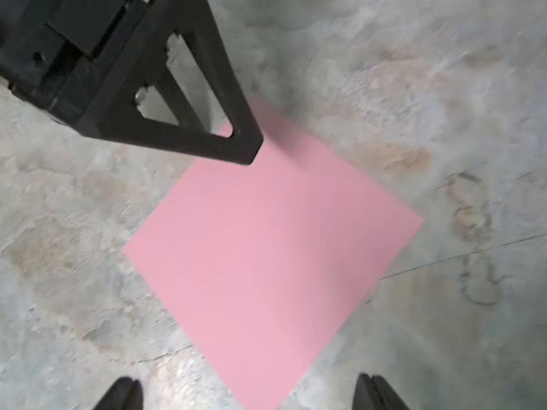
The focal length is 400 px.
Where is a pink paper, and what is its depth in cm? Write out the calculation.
Position in the image: (269, 243)
Edge pixels: (192, 339), (337, 155)
Size in pixels = √((337 − 192)² + (339 − 155)²) = 234 px
Physical size ≈ 11.8 cm
Depth = focal length × physical size / size in pixels = 400 × 11.8 / 234 = 20.2 cm
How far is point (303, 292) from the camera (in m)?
0.196
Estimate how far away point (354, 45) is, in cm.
23.2
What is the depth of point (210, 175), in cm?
23.8
